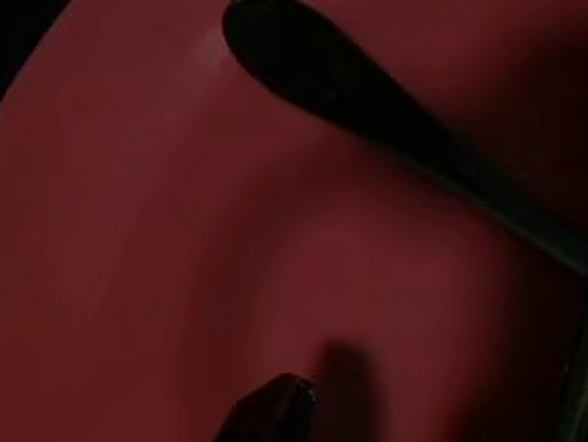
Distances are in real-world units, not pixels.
Measure how far the spot at pixel x=246, y=60 and the spot at pixel x=33, y=277 are from each other. Reply in plain English.
About 5.8 centimetres.
distance from camera to the spot at pixel x=4, y=281? Reply in plain English.
Its depth is about 15.5 centimetres.
Which is closer: the spot at pixel x=523, y=162, the spot at pixel x=246, y=60? Reply in plain English.
The spot at pixel x=523, y=162 is nearer.
For this photo, is the spot at pixel x=33, y=277 or the spot at pixel x=517, y=72 closer to the camera? Reply in plain English.
The spot at pixel x=517, y=72 is closest.
Could you estimate how far the spot at pixel x=100, y=369 is from the camera? Reply in plain English.
15.3 centimetres or so.
What depth does the camera see the spot at pixel x=308, y=277 at? Reply in plain English.
It's about 14.2 centimetres away.
